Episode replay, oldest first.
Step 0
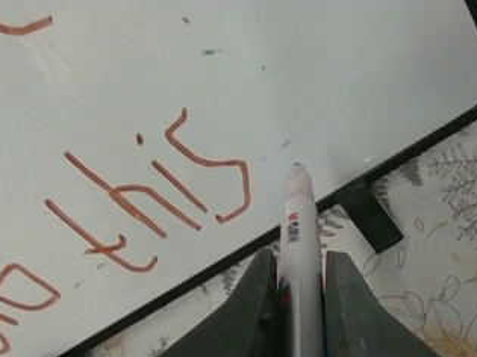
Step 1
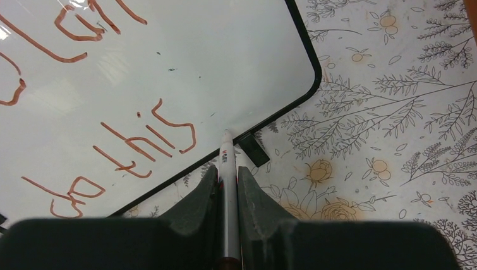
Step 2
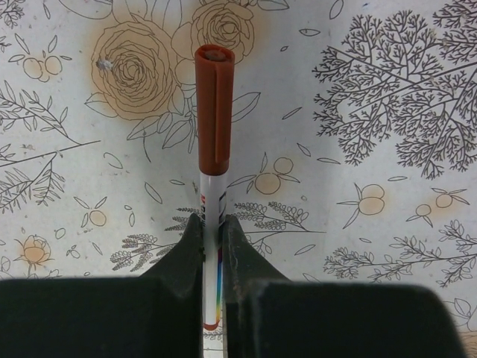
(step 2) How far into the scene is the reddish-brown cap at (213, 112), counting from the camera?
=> Around 100 millimetres.
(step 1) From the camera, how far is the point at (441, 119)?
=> Roughly 210 millimetres from the viewpoint.
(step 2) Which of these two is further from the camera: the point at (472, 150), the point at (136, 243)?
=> The point at (136, 243) is further.
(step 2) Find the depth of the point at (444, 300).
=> Looks like 162 millimetres.
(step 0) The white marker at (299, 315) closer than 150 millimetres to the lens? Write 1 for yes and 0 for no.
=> 1
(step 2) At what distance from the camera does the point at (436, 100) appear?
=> Around 133 millimetres.
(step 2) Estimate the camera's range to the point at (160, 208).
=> Roughly 158 millimetres.
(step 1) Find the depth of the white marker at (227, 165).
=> 153 millimetres from the camera.
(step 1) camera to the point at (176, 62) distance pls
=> I'd estimate 184 millimetres.
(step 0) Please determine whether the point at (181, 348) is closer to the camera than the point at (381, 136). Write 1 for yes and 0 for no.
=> 1
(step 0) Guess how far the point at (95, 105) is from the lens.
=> Somewhere near 241 millimetres.
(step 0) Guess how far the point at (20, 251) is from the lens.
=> Depth: 270 millimetres.
